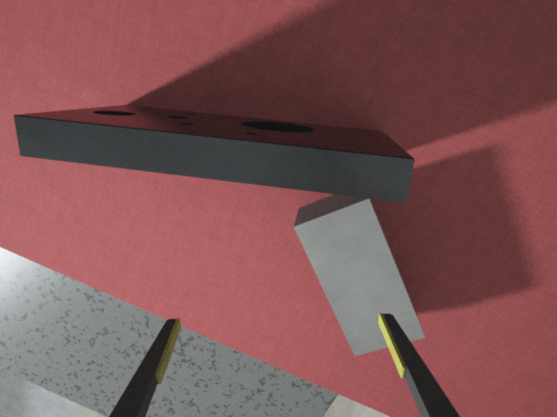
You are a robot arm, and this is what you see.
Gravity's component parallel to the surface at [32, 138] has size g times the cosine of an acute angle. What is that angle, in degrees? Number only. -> 90
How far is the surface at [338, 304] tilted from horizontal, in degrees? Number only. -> 0
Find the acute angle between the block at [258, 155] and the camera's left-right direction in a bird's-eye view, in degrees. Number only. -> 5
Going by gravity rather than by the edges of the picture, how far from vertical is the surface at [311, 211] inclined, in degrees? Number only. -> 0
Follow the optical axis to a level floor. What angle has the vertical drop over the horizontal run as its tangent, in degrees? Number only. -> 69
